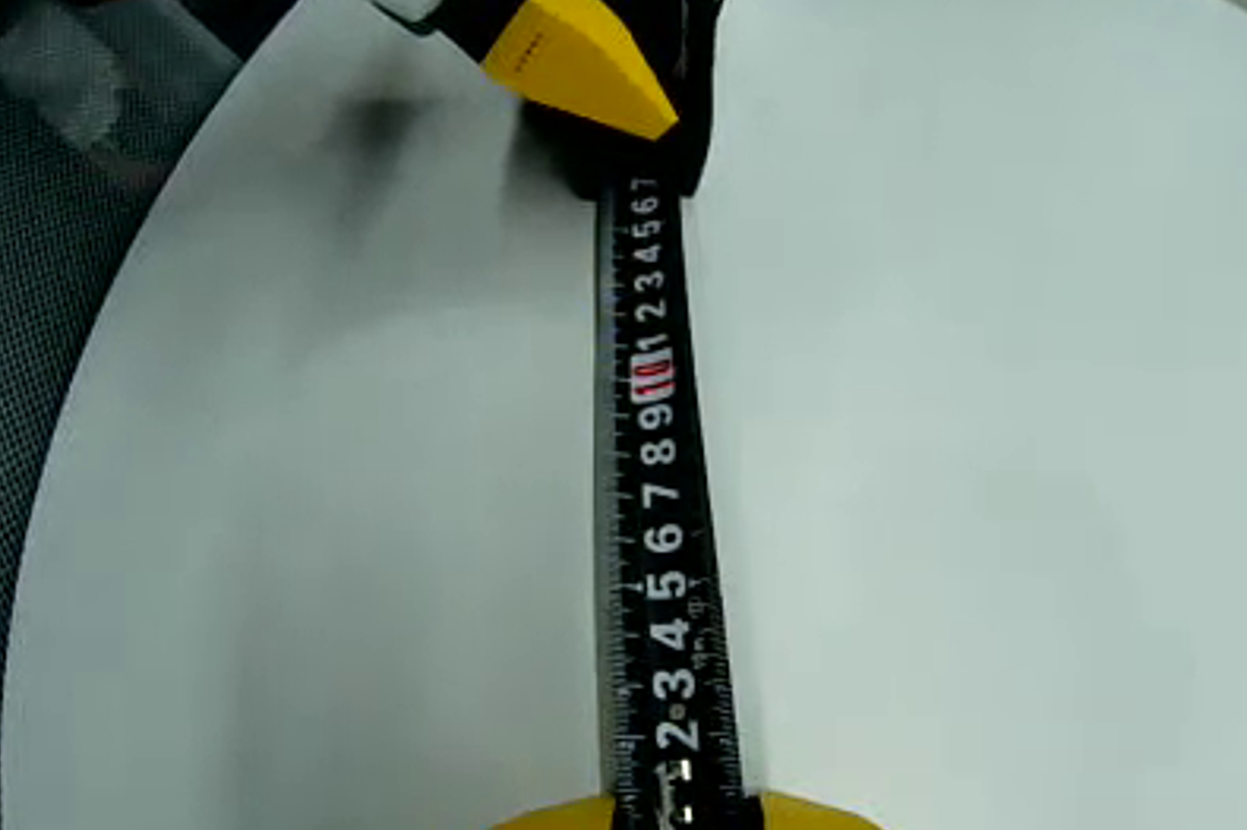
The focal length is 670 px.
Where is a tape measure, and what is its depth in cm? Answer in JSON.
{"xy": [670, 717], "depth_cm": 11.3}
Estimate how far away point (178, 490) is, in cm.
14.7
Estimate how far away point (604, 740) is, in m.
0.127
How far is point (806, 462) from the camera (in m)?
0.151
